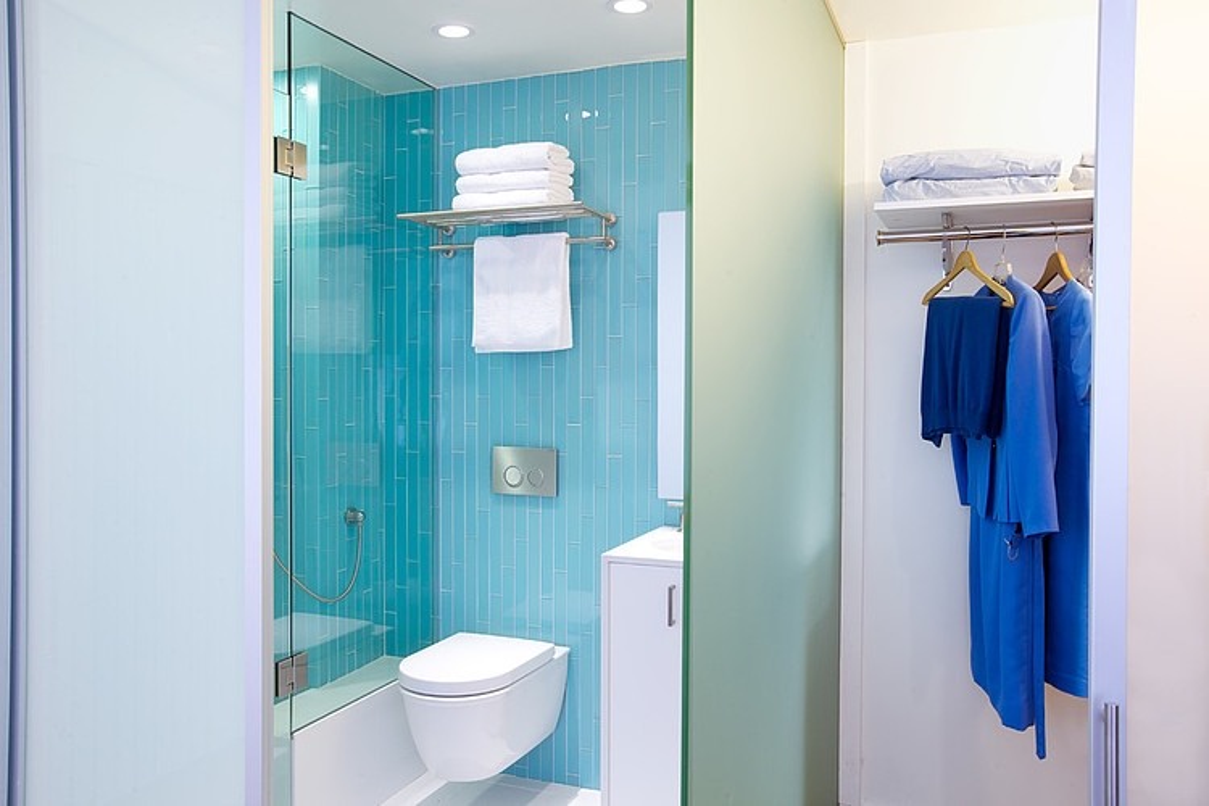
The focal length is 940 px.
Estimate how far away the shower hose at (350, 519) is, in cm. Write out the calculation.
Edge pixels: (275, 566), (365, 512)
Real size ≈ 20.9 cm
Size in pixels = √((365 − 275)² + (566 − 512)²) = 105 px
Depth = focal length × real size ÷ size in pixels = 940 × 20.9 ÷ 105 = 187.1 cm
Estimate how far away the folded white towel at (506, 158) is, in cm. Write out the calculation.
Edge pixels: (454, 161), (570, 156)
Real size ≈ 28.2 cm
Size in pixels = √((570 − 454)² + (161 − 156)²) = 116 px
Depth = focal length × real size ÷ size in pixels = 940 × 28.2 ÷ 116 = 228.5 cm
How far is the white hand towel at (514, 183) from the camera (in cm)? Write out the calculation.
Edge pixels: (455, 183), (573, 179)
Real size ≈ 28.8 cm
Size in pixels = √((573 − 455)² + (183 − 179)²) = 118 px
Depth = focal length × real size ÷ size in pixels = 940 × 28.8 ÷ 118 = 229.4 cm
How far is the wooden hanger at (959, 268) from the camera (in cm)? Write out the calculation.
Edge pixels: (921, 299), (1014, 302)
Real size ≈ 24.0 cm
Size in pixels = √((1014 − 921)² + (302 − 299)²) = 93 px
Depth = focal length × real size ÷ size in pixels = 940 × 24.0 ÷ 93 = 242.6 cm
